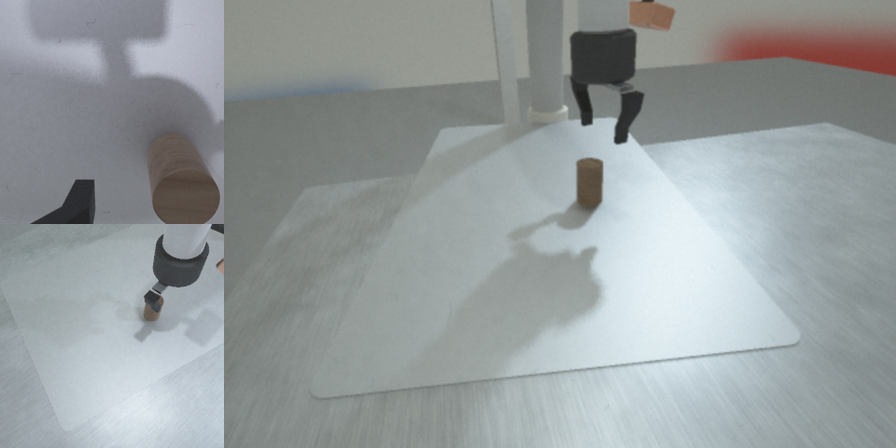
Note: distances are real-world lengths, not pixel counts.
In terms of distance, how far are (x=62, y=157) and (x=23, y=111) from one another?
40mm

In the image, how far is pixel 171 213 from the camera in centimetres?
16.2

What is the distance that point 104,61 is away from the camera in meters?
0.20

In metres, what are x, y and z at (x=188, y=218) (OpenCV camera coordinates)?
(0.040, 0.056, 0.163)

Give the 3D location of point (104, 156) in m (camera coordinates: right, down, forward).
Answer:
(-0.005, 0.030, 0.214)

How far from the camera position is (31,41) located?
0.642 feet

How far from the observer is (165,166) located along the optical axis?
16.6cm

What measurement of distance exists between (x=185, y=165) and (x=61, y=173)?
9.4 cm

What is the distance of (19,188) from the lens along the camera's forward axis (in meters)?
0.22

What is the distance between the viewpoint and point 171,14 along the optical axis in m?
0.19

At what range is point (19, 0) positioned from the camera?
190mm

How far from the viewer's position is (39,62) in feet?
0.65

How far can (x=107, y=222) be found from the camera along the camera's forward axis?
22.7 centimetres

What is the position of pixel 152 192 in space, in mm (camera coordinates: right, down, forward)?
(21, 41, 162)
